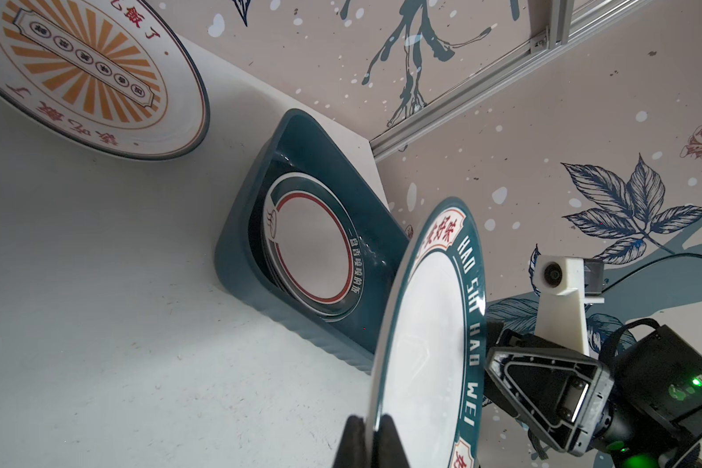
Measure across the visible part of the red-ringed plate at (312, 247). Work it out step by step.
Real span ≈ 18.2 cm
Edges: (272, 184), (354, 309)
Span in the image = √((354 - 272)² + (309 - 184)²) = 149 px
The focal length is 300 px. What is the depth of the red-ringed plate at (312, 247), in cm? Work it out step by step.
Distance from the camera = focal length · real span / span in the image = 300 · 18.2 / 149 = 36.6 cm
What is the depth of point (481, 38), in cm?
54.1
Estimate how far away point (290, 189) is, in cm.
37.7
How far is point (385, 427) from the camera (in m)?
0.085
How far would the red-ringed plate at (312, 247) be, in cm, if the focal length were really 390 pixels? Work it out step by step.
Distance from the camera = focal length · real span / span in the image = 390 · 18.2 / 149 = 47.6 cm
